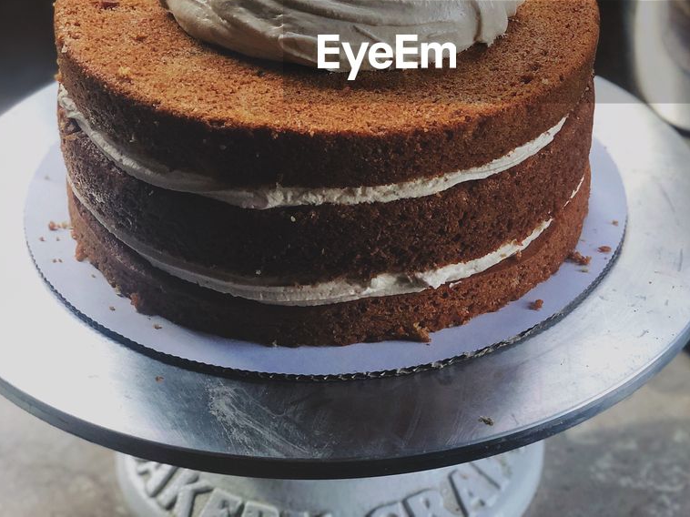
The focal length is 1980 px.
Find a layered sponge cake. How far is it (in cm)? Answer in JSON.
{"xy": [311, 137], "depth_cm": 69.3}
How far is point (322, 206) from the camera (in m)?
0.708
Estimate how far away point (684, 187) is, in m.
0.833
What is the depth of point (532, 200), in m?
0.750
